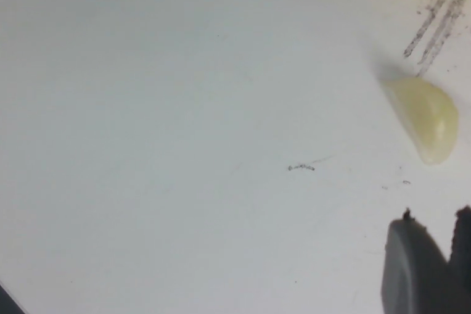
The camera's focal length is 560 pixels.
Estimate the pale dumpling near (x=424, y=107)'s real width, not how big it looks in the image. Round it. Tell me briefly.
A gripper closing on the pale dumpling near (x=424, y=107) needs an opening of about 3 centimeters.
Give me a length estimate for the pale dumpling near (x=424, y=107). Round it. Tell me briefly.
The actual length of the pale dumpling near (x=424, y=107) is close to 5 centimeters.
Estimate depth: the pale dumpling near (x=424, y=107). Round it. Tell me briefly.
The pale dumpling near (x=424, y=107) sits 33 centimeters from the camera.
